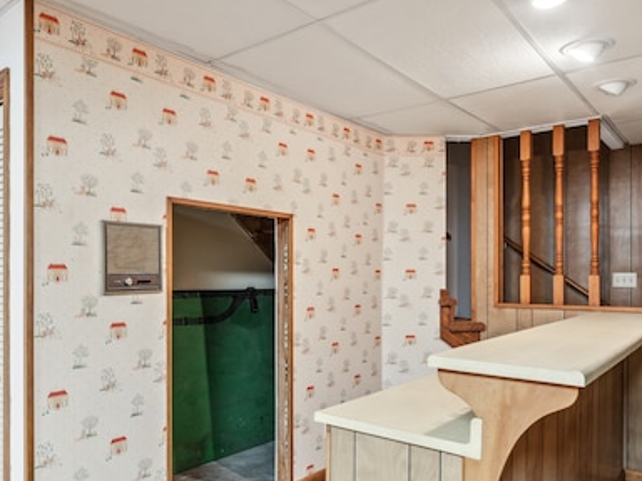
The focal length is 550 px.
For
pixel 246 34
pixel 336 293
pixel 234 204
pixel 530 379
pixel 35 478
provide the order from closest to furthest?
pixel 530 379 → pixel 35 478 → pixel 246 34 → pixel 234 204 → pixel 336 293

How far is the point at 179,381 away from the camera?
357 cm

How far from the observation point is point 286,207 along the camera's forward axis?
10.7 feet

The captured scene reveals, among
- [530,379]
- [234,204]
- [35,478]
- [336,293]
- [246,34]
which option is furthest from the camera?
[336,293]

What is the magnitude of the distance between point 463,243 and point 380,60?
2818mm

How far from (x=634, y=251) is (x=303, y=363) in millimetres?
2943

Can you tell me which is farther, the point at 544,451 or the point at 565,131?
the point at 565,131

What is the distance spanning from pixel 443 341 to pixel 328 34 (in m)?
2.38

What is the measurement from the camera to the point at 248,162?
3004 millimetres

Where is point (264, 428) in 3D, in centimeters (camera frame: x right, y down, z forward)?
(-46, 153, 431)

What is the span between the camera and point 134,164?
2.37 m

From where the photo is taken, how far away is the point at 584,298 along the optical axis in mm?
4693

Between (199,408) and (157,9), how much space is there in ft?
8.60

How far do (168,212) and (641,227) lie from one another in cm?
381

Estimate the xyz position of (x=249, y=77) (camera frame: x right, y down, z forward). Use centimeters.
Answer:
(-39, -86, 295)

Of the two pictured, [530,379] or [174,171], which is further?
[174,171]

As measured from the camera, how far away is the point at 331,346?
140 inches

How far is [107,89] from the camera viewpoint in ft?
7.49

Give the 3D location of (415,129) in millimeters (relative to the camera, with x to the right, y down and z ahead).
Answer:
(652, -773, 3970)

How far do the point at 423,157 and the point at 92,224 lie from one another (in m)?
2.63

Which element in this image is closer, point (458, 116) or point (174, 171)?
point (174, 171)

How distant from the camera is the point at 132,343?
2.32 m

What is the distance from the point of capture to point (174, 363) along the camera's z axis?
355 centimetres
